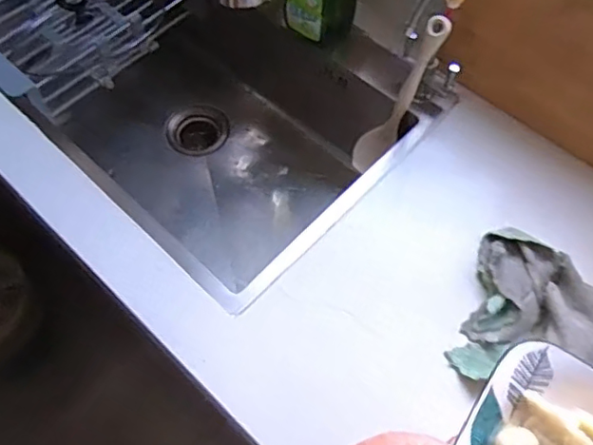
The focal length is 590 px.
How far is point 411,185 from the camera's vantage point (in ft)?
2.49

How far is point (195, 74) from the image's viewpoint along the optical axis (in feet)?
3.90

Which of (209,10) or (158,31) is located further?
(209,10)

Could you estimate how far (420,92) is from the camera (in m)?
0.81

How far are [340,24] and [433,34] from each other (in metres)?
0.20

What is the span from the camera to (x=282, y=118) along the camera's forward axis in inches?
42.01

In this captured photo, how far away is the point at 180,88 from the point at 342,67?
1.448 feet

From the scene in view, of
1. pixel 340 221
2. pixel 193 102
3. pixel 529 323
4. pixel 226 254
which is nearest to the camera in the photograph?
pixel 529 323

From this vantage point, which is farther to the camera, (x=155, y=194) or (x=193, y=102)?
(x=193, y=102)

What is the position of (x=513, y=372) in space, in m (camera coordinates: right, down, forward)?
(0.166, 0.114, 0.461)

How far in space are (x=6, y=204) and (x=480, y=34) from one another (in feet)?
4.18

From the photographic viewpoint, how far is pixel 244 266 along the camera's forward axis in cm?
89.3

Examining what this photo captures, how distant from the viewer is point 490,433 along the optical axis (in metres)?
0.46

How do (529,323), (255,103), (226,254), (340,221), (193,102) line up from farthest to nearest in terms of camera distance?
(193,102)
(255,103)
(226,254)
(340,221)
(529,323)

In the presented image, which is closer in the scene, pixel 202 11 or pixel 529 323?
pixel 529 323

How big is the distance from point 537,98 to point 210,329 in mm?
519

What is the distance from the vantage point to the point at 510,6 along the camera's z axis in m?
0.72

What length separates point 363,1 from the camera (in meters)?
0.83

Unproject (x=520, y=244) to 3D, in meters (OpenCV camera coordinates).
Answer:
(0.257, 0.024, 0.687)

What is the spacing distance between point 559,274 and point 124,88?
0.86 meters

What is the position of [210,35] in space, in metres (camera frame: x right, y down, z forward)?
(-0.171, -0.370, 1.139)

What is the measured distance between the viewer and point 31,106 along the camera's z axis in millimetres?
842

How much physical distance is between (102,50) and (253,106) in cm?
28.9
